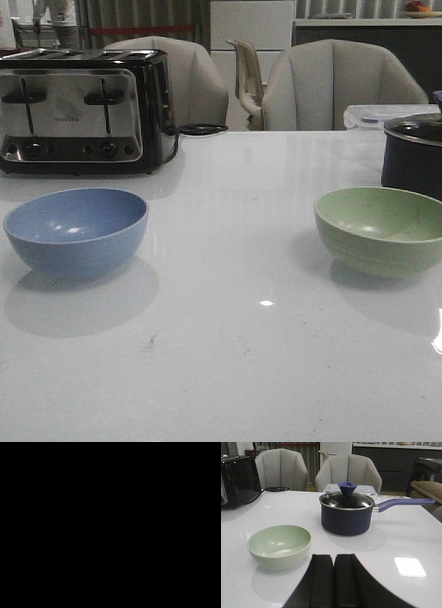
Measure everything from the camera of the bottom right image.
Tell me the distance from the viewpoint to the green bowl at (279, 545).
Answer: Roughly 45.9 centimetres.
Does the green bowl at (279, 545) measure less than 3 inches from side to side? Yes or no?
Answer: No
